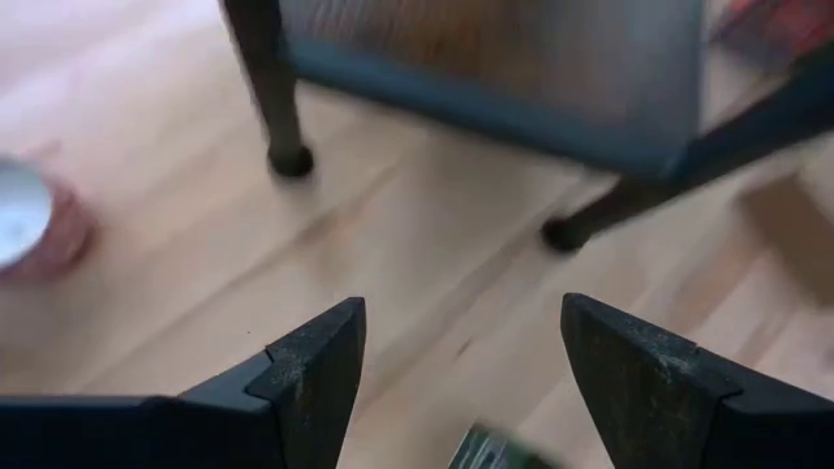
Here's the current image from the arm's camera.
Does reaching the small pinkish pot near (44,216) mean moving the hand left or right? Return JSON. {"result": "left"}
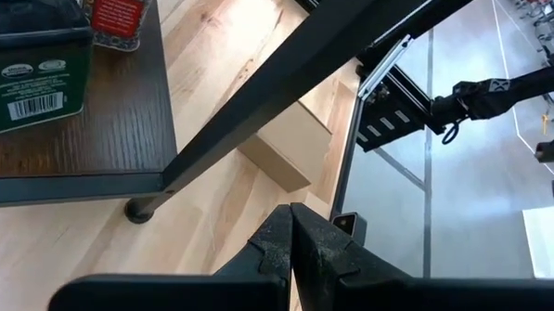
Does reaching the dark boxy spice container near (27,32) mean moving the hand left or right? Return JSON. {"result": "left"}
